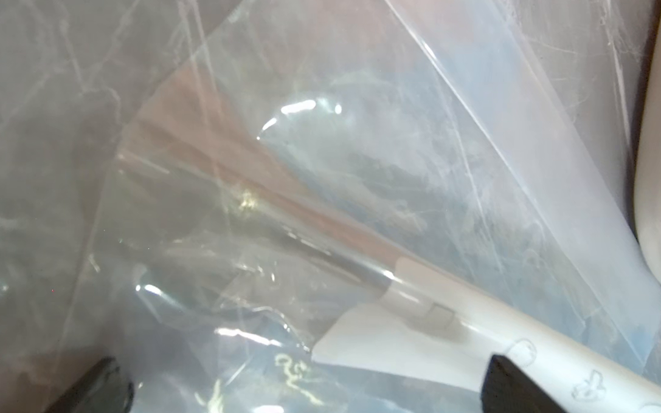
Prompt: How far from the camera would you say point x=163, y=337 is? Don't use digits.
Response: Eleven centimetres.

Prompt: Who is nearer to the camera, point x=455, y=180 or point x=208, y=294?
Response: Point x=208, y=294.

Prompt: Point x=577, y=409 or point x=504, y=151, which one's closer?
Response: Point x=577, y=409.

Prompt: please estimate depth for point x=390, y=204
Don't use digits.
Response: Fourteen centimetres.

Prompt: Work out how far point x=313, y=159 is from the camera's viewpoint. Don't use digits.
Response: Twelve centimetres.

